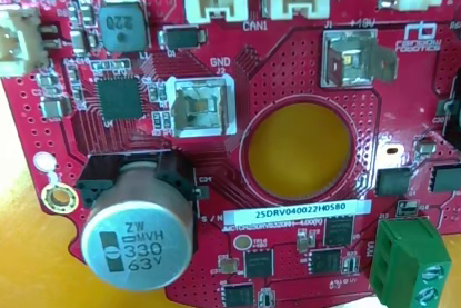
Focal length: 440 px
[INFO] depth to the white strip label at (280,214): 8 centimeters
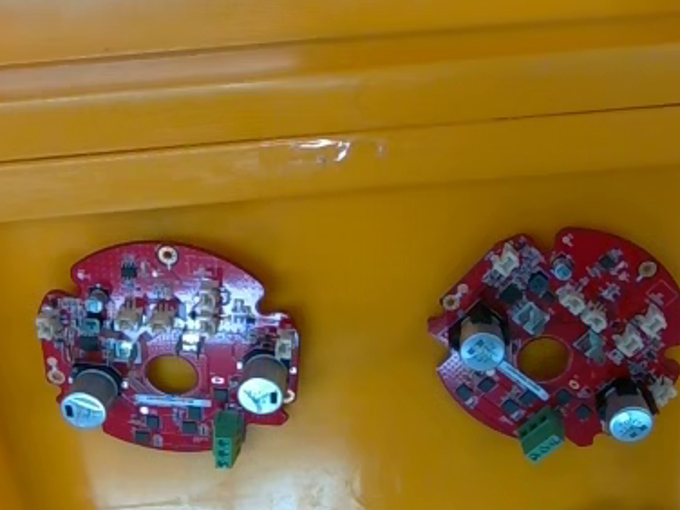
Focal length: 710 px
[INFO] depth to the red circuit board at (606,293): 25 centimeters
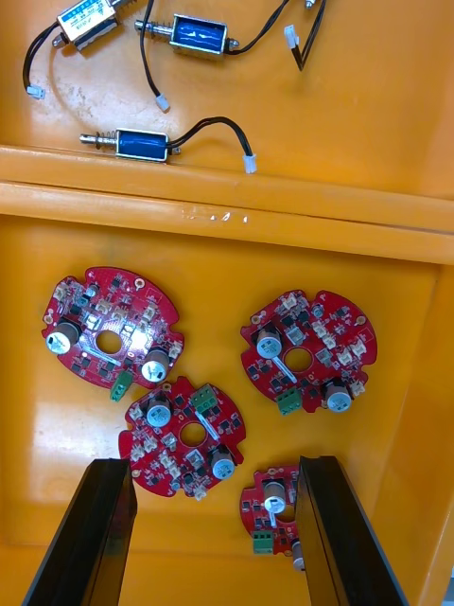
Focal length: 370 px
[INFO] depth to the round red circuit board at (336,337): 25 centimeters
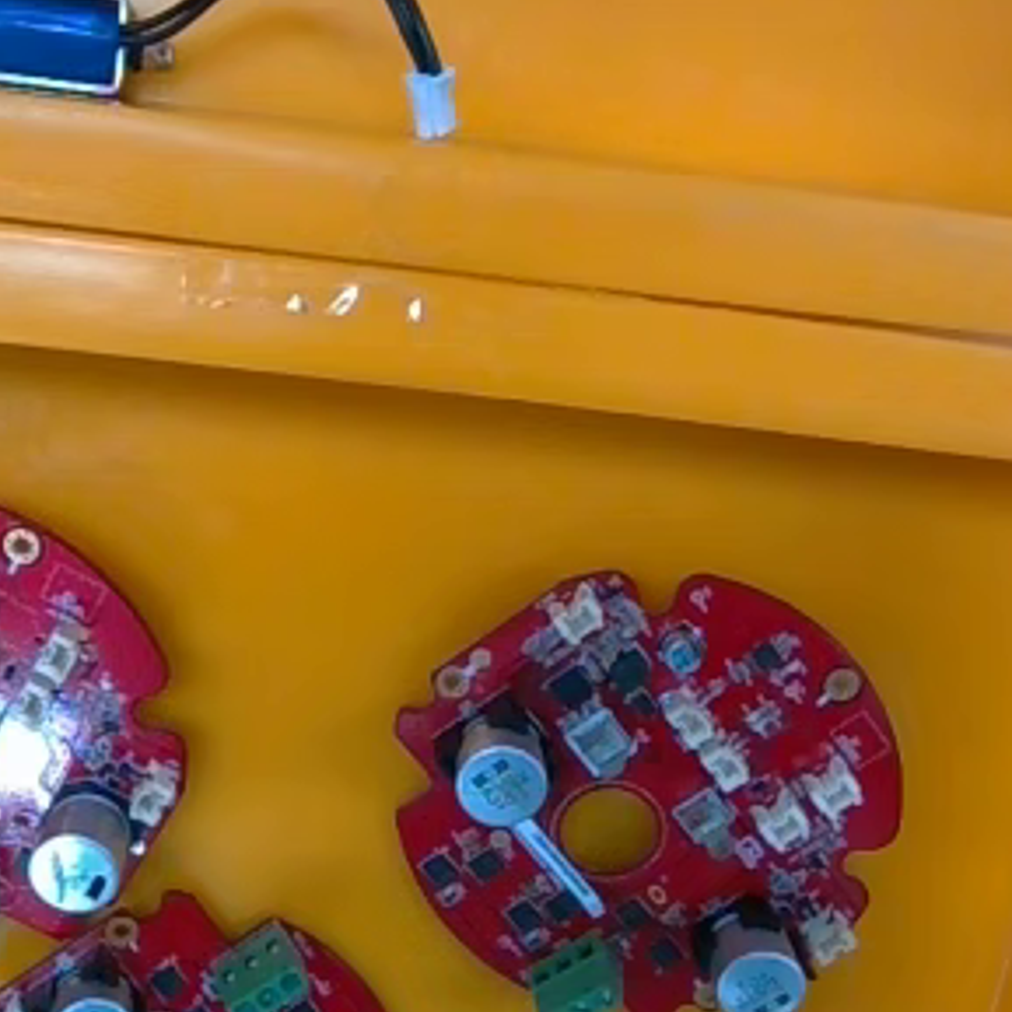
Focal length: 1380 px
[INFO] depth to the capacitor at (82,852): 23 centimeters
